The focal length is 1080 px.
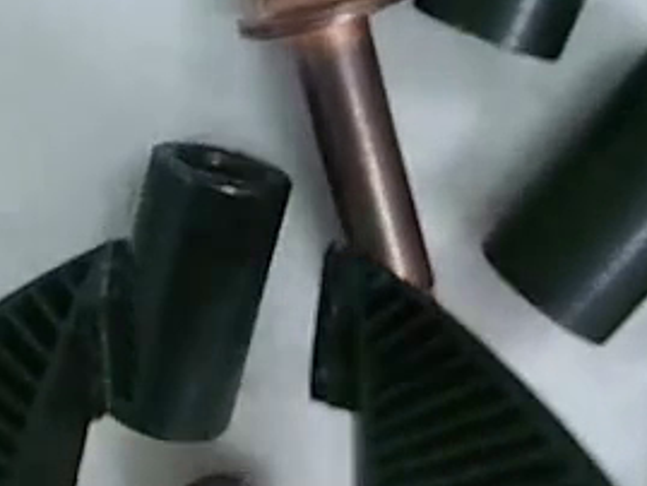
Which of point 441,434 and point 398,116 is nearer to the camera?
point 441,434

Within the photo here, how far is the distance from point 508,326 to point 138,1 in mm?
66

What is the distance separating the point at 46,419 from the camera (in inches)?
4.22

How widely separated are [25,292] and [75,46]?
41 millimetres

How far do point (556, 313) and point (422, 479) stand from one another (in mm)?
43

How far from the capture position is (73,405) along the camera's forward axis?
0.117 m

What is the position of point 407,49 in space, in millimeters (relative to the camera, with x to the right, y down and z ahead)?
(11, -25, 143)

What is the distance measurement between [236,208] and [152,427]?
0.030 meters

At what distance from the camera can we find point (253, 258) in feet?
0.418

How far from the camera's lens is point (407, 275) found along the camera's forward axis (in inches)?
5.48

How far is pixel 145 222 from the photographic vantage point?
0.128m

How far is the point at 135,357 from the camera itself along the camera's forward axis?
128 millimetres

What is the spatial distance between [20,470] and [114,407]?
29 mm

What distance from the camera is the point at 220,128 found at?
0.147 meters

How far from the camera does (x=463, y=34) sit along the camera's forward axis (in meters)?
0.142

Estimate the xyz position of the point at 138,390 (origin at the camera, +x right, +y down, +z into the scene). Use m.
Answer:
(-0.022, 0.018, 0.131)

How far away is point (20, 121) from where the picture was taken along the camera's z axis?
0.487 ft

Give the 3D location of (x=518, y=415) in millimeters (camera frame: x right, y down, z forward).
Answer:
(18, 16, 105)

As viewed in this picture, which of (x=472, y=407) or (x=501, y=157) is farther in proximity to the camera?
(x=501, y=157)
